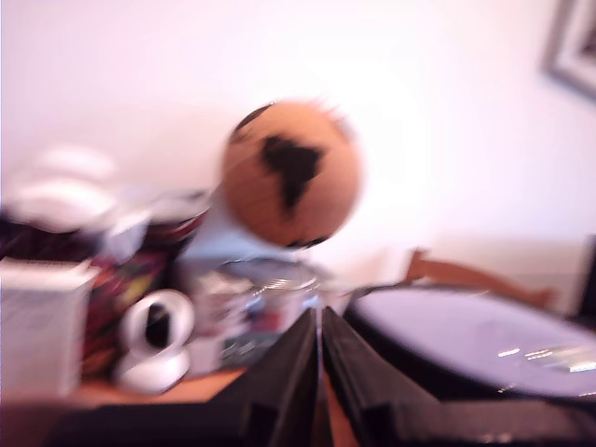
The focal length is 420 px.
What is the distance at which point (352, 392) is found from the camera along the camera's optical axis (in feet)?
0.274

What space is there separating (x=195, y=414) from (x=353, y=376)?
4.1 cm

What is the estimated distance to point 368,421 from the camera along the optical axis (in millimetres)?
71

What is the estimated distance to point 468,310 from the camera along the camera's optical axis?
393mm

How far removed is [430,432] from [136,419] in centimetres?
3.8

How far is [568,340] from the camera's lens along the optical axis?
1.112ft

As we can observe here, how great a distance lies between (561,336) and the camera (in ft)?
1.131

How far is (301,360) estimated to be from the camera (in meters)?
0.097

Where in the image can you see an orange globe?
(291,171)

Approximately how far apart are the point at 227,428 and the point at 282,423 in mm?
26

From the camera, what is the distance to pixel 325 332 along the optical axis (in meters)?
0.112

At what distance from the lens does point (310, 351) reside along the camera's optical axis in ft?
0.351

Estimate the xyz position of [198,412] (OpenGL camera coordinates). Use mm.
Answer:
(-14, -26, -57)

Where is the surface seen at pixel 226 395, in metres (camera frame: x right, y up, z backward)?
(-0.015, -0.034, -0.082)
